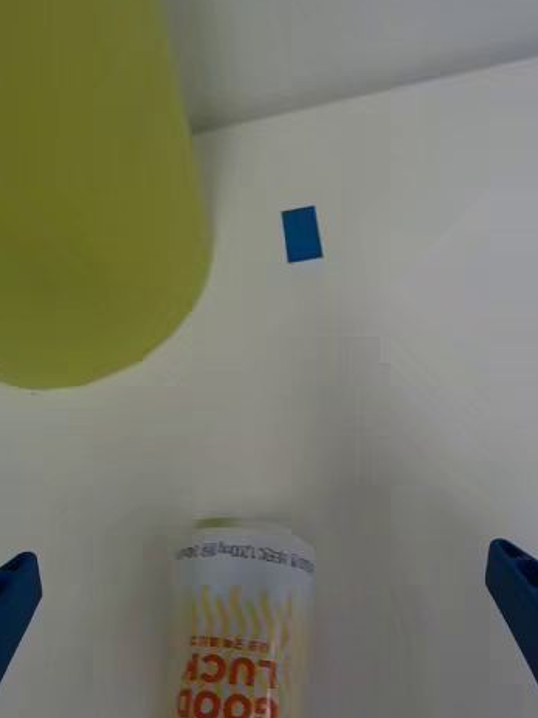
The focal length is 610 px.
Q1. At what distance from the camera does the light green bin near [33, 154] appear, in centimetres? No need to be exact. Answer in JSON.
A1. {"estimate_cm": 20}

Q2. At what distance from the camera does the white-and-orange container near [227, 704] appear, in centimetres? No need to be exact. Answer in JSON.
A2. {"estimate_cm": 17}

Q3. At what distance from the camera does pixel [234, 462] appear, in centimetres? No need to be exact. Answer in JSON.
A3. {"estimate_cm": 27}

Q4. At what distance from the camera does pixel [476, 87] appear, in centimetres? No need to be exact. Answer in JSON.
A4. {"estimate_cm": 37}

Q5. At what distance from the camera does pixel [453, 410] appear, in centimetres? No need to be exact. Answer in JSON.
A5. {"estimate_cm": 27}

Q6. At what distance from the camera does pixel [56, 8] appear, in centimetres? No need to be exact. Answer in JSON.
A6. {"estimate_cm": 17}

